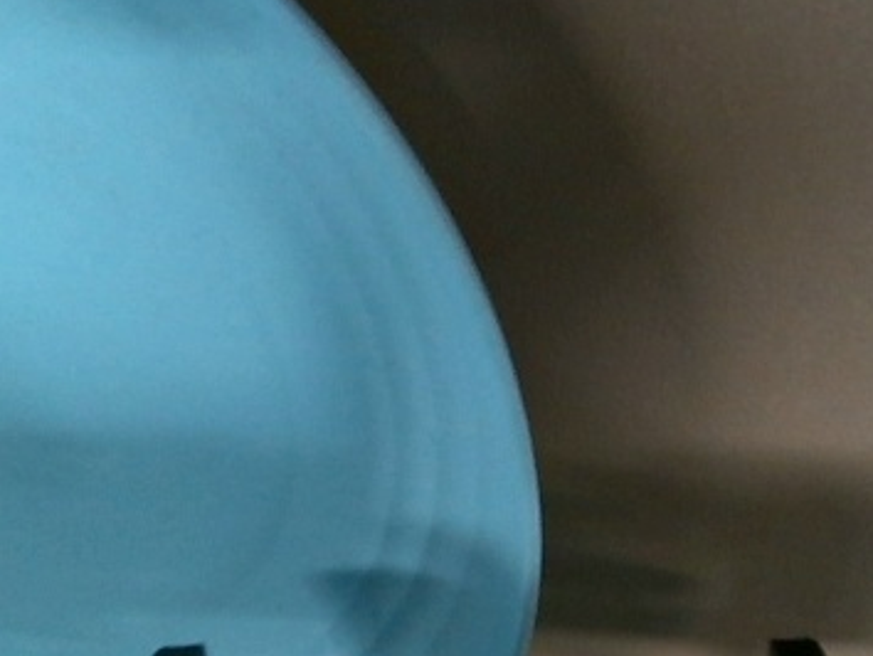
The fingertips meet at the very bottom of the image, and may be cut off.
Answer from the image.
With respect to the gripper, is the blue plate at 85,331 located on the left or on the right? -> Should be left.
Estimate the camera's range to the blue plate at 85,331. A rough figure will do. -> It's about 14 centimeters away.
